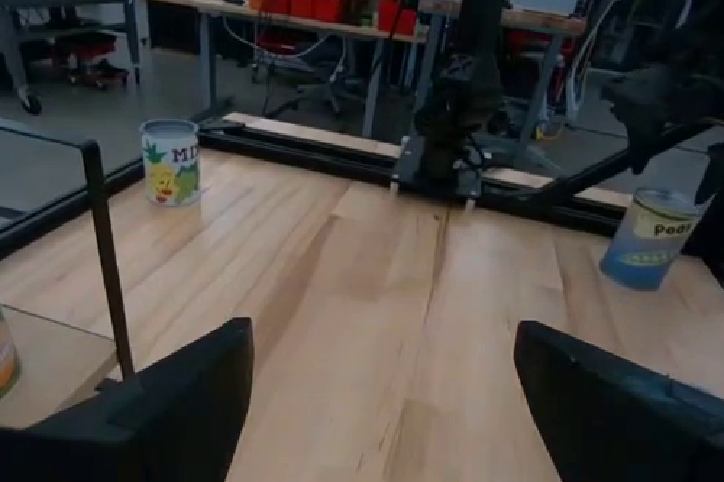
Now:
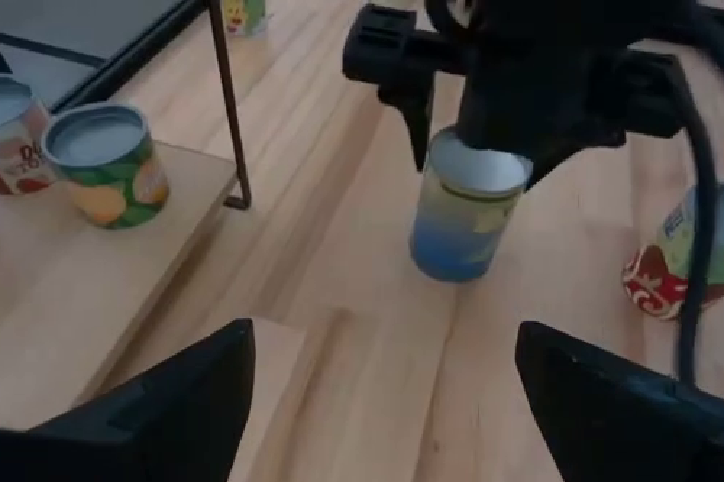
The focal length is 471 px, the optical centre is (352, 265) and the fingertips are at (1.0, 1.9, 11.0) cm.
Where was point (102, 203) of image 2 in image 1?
out of view
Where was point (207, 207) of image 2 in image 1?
[74, 388]
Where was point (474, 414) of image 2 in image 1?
out of view
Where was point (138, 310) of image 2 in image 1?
out of view
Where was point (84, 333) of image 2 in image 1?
out of view
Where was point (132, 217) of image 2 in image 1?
out of view
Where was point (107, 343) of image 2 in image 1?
out of view
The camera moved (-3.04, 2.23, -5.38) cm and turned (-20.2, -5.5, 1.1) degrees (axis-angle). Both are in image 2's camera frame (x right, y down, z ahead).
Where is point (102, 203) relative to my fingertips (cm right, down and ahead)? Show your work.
Same point in image 1: out of view, so can't triangulate
Depth by eye ≈ 30.3 cm
Right of the camera ≈ -16.3 cm
Down from the camera ≈ -4.1 cm
Offset = (right, down, depth) - fingertips = (-16.3, -4.1, 30.3) - (1.0, 1.9, 11.0) = (-17.3, -6.0, 19.3) cm
Would the fingertips close on that exact spot? no
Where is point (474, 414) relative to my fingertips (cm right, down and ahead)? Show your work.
Same point in image 1: out of view, so can't triangulate
Depth by eye ≈ 30.8 cm
Right of the camera = (x - centre x) * depth / focal length = (474 - 352) * 30.8 / 471 = 8.0 cm
Down from the camera = (y - centre y) * depth / focal length = (414 - 265) * 30.8 / 471 = 9.7 cm
Offset = (right, down, depth) - fingertips = (8.0, 9.7, 30.8) - (1.0, 1.9, 11.0) = (7.0, 7.8, 19.8) cm
Would the fingertips close on that exact spot? no
